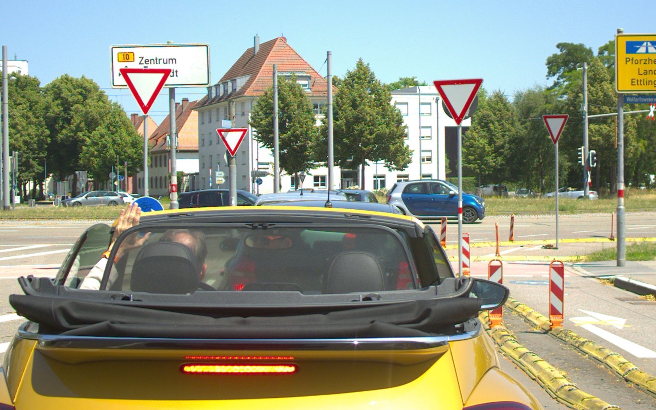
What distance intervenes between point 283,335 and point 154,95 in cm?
1790

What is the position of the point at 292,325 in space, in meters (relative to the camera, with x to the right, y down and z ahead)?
(-0.10, 0.33, 3.77)

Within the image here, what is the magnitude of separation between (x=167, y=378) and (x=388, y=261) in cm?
138

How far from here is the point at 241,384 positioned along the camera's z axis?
3.50 m

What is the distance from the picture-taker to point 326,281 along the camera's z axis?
15.3 ft

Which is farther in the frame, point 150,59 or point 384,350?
point 150,59

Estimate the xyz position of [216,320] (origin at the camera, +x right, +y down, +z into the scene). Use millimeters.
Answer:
(-309, 318, 3774)

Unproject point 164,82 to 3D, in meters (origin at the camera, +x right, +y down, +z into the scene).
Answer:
(-2.56, -1.91, 21.29)

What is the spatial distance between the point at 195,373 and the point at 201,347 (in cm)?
29

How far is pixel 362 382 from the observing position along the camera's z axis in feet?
11.4

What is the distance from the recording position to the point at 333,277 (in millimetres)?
4625

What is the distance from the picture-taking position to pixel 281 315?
3.86 metres

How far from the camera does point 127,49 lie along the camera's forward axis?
25.3 m

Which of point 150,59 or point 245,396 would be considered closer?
point 245,396

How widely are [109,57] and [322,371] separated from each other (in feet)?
73.9

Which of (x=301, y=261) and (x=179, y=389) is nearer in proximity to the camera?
(x=179, y=389)

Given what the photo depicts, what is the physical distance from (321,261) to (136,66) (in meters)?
21.2

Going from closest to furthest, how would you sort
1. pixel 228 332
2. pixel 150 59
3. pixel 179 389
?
pixel 179 389, pixel 228 332, pixel 150 59

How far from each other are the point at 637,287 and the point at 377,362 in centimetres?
1796

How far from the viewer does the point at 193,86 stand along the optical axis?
2558 cm

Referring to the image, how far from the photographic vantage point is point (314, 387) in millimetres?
3465

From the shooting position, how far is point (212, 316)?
151 inches

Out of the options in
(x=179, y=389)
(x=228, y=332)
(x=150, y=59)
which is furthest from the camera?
(x=150, y=59)
